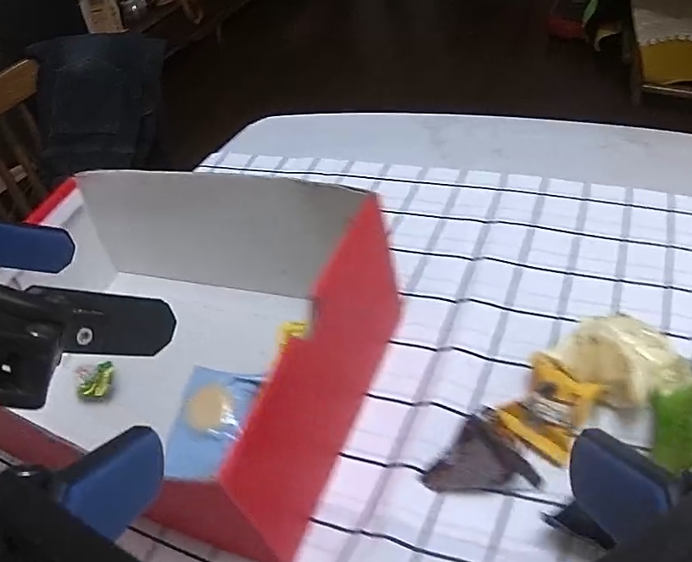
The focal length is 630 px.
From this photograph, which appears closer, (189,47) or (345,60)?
(345,60)

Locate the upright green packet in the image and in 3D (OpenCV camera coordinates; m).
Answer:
(689, 419), at (0.184, 0.074, 0.299)

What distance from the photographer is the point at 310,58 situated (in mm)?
2683

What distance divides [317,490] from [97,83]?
1094 millimetres

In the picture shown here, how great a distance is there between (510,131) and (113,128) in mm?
908

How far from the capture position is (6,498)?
0.247 ft

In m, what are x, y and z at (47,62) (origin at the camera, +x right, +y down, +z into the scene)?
(-0.615, -0.448, 1.139)

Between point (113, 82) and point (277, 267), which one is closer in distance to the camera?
point (277, 267)

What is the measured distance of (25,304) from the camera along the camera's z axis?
14.1cm

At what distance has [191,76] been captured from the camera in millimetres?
2833

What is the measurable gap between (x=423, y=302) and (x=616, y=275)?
14.8 centimetres

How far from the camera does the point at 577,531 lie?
0.287m

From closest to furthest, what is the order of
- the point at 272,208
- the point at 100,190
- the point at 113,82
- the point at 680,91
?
the point at 272,208 < the point at 100,190 < the point at 113,82 < the point at 680,91

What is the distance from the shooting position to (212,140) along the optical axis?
2.286 meters

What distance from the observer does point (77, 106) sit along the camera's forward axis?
1.178 m

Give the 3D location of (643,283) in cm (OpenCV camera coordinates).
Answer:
(21.9, 0.1, 43.1)

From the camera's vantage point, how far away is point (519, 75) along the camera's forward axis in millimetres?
2229

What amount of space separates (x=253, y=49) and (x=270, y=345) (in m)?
2.766
